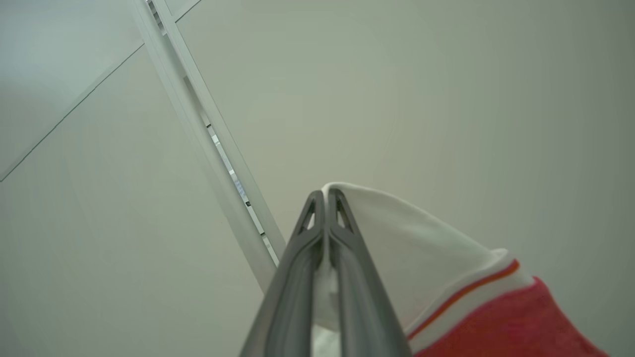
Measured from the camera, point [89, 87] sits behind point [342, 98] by 0.104 m.
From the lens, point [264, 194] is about 0.460 m away.
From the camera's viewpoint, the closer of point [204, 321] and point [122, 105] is point [204, 321].
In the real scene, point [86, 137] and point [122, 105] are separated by 0.126 m, point to point.
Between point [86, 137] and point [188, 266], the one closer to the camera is point [188, 266].
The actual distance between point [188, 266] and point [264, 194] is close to 0.208 m.
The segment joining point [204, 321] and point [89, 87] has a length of 0.573 m.
